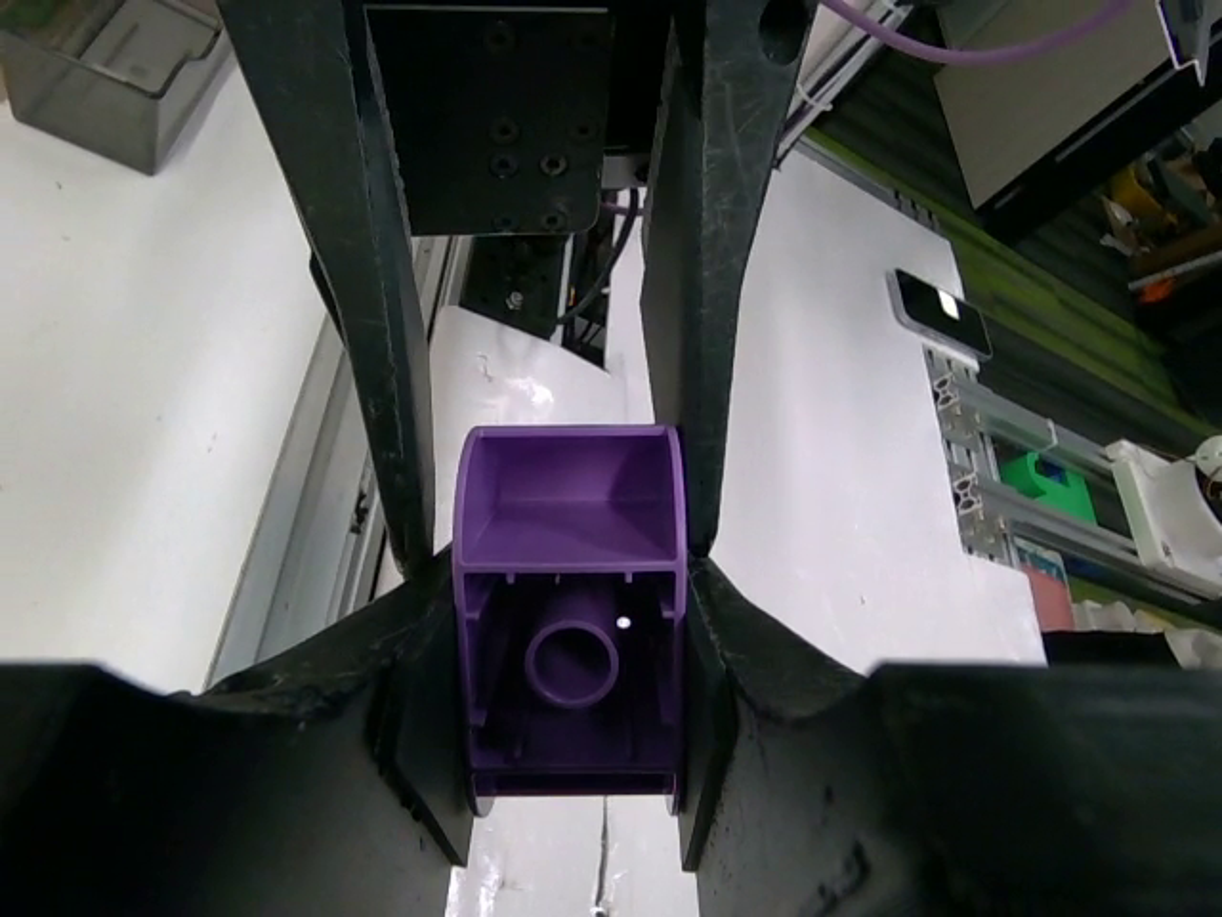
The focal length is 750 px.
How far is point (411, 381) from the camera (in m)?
0.114
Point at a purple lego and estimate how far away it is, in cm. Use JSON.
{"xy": [569, 526], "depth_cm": 12.3}
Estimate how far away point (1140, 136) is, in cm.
297.2
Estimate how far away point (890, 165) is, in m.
3.179
